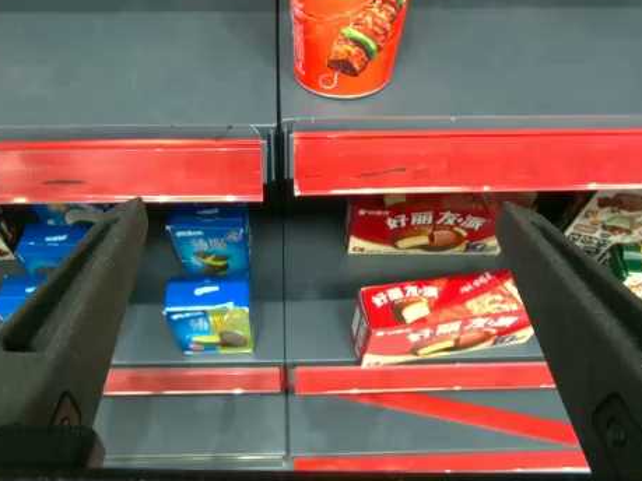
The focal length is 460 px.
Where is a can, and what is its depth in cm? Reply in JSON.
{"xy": [347, 10], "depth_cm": 25.9}
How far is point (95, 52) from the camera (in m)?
0.336
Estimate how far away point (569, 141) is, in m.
0.302
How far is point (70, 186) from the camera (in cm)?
29.6
